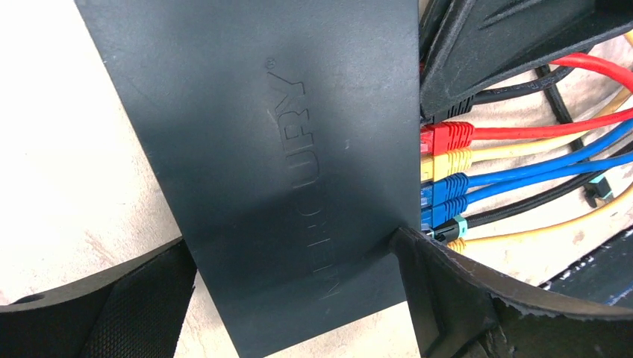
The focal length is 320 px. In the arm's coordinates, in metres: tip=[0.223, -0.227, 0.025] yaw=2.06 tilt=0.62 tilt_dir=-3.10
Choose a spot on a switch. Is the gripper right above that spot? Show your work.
Switch: at (284, 149)
Where the gripper would land: (304, 234)
Offset right in the image ≈ -0.013 m
Offset up in the image ≈ 0.044 m
Image right, in the arm's axes = (cos(yaw), sin(yaw)) = (cos(2.06), sin(2.06)) = (-0.470, 0.883)
Image up, in the arm's axes = (-sin(yaw), cos(yaw)) = (-0.883, -0.470)
Move = offset right × image right + offset up × image up = -0.013 × (-0.470, 0.883) + 0.044 × (-0.883, -0.470) = (-0.033, -0.032) m
Goal = tip + move = (0.223, -0.227) + (-0.033, -0.032) = (0.190, -0.259) m
Length of the move = √((-0.033)² + (-0.032)²) = 0.046 m
Lined up (within 0.02 m)? 0.046 ≥ 0.02, so no
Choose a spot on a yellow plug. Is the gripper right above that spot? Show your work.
Yellow plug: at (446, 162)
Where the gripper would land: (304, 234)
Offset right in the image ≈ 0.065 m
Offset up in the image ≈ 0.032 m
Image right, in the arm's axes = (cos(yaw), sin(yaw)) = (cos(2.06), sin(2.06)) = (-0.470, 0.883)
Image up, in the arm's axes = (-sin(yaw), cos(yaw)) = (-0.883, -0.470)
Move = offset right × image right + offset up × image up = 0.065 × (-0.470, 0.883) + 0.032 × (-0.883, -0.470) = (-0.059, 0.042) m
Goal = tip + move = (0.223, -0.227) + (-0.059, 0.042) = (0.164, -0.185) m
Length of the move = √((-0.059)² + 0.042²) = 0.072 m
Lined up (within 0.02 m)? 0.072 ≥ 0.02, so no
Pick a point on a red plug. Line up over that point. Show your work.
Red plug: at (446, 136)
Where the gripper would land: (304, 234)
Offset right in the image ≈ 0.062 m
Offset up in the image ≈ 0.045 m
Image right, in the arm's axes = (cos(yaw), sin(yaw)) = (cos(2.06), sin(2.06)) = (-0.470, 0.883)
Image up, in the arm's axes = (-sin(yaw), cos(yaw)) = (-0.883, -0.470)
Move = offset right × image right + offset up × image up = 0.062 × (-0.470, 0.883) + 0.045 × (-0.883, -0.470) = (-0.069, 0.034) m
Goal = tip + move = (0.223, -0.227) + (-0.069, 0.034) = (0.154, -0.193) m
Length of the move = √((-0.069)² + 0.034²) = 0.077 m
Lined up already (within 0.02 m)? 0.077 ≥ 0.02, so no
